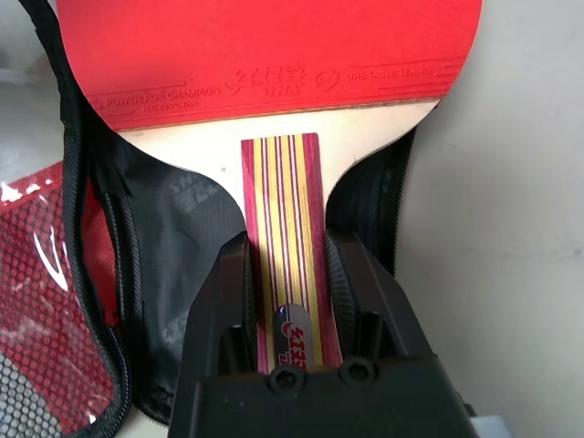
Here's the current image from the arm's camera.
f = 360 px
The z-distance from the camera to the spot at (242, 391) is 2.5 inches.
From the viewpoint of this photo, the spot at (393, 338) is 3.1 inches away.
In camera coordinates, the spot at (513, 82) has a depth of 6.4 inches.
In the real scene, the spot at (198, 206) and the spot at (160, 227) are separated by 0.9 inches, point to point.
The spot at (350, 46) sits 4.8 inches from the camera.
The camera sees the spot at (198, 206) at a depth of 6.7 inches.
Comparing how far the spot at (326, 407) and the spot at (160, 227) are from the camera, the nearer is the spot at (326, 407).
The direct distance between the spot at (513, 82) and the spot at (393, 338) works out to 5.7 inches.
